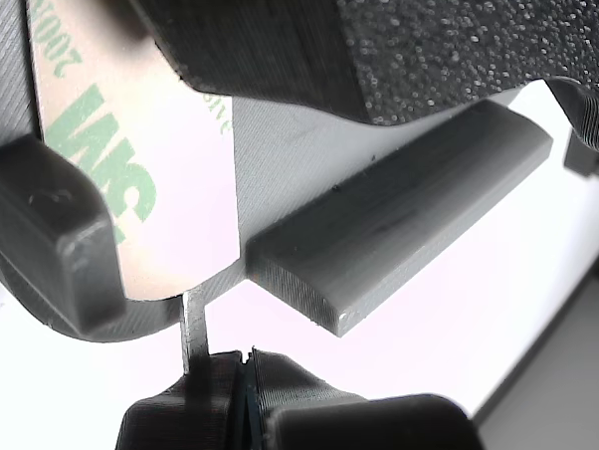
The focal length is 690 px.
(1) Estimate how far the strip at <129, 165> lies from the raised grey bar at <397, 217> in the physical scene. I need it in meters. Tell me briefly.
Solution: Approximately 0.058 m.
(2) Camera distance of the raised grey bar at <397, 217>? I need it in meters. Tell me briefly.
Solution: Depth: 0.129 m.
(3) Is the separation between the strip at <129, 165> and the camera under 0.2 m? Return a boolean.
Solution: true
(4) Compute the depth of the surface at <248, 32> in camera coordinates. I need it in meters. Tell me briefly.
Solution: Depth: 0.061 m.
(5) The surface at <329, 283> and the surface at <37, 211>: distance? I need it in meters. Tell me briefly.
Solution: Estimated: 0.061 m.
